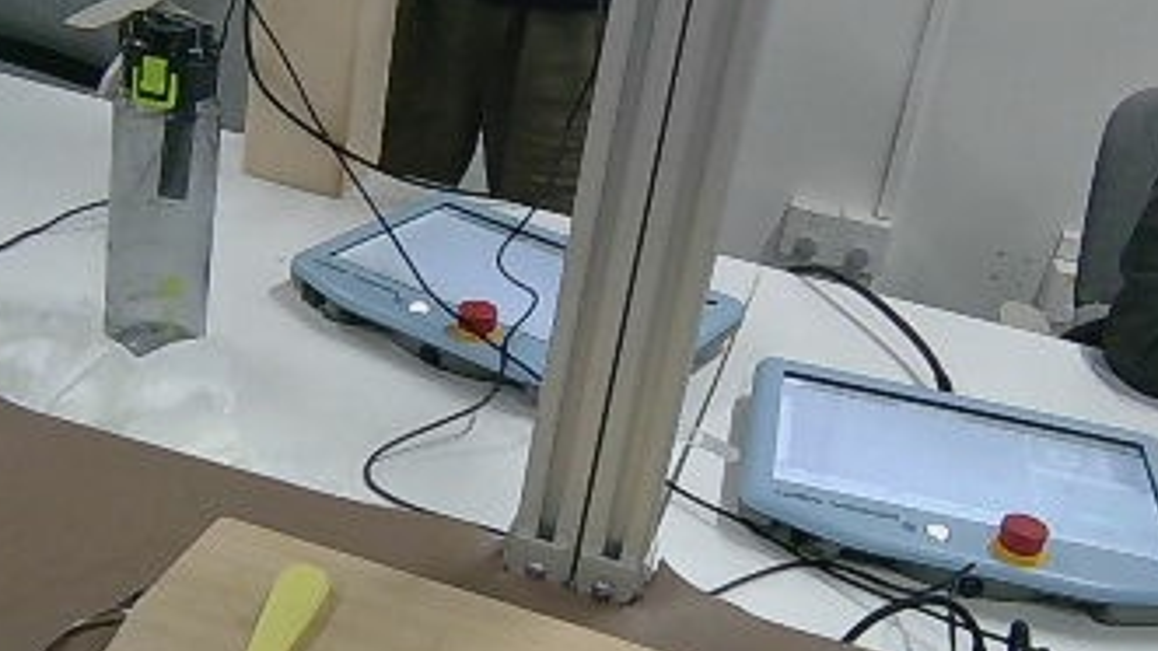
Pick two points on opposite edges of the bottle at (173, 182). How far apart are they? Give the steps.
Physical size ≈ 6.7 cm
Edge pixels: (109, 180), (214, 184)
Size in pixels = sqrt((214 - 109)^2 + (184 - 180)^2) = 105 px
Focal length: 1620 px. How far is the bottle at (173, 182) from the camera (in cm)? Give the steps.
Depth = focal length * physical size / size in pixels = 1620 * 6.7 / 105 = 103.4 cm
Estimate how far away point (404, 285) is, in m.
1.22
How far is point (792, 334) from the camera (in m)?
1.31
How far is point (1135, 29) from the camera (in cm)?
246.2
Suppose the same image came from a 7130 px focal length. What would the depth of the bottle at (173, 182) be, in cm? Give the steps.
Depth = focal length * physical size / size in pixels = 7130 * 6.7 / 105 = 455.0 cm
